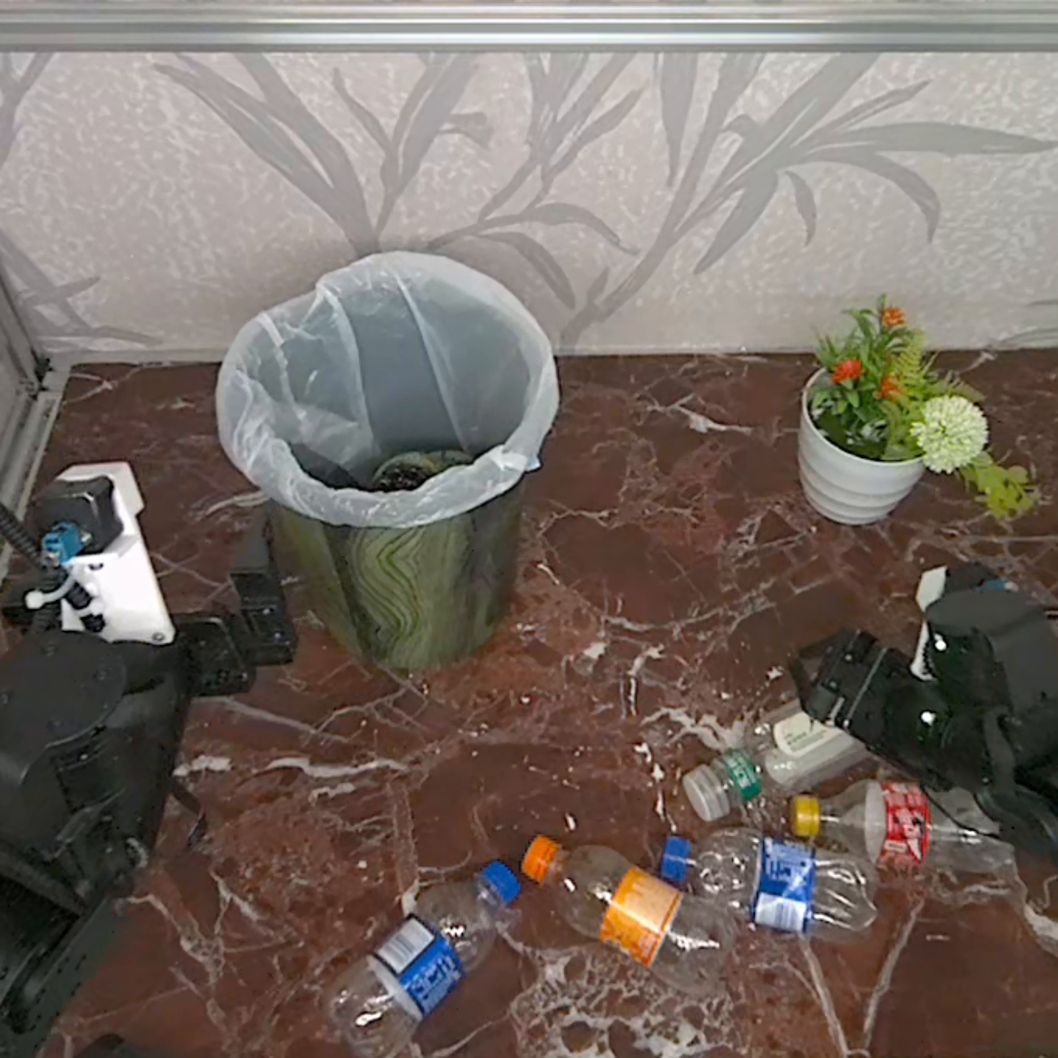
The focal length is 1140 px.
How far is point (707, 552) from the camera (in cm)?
107.8
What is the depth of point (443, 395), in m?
0.99
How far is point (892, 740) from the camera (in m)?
0.74
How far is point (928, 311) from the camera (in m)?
1.24
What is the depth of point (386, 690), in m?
0.98
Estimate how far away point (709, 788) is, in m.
0.88
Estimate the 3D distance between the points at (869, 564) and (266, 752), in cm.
56.9
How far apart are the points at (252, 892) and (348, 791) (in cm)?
10.4
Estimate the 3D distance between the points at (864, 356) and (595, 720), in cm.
39.0
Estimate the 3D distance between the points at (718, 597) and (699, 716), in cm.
12.3
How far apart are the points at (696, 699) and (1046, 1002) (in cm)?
33.3
